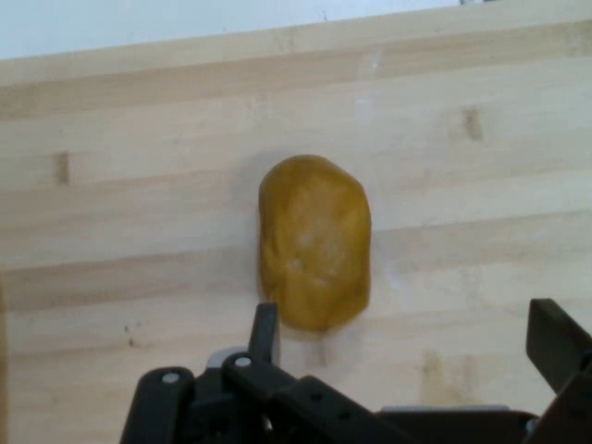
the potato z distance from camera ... 27 centimetres.
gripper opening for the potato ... 6 centimetres.
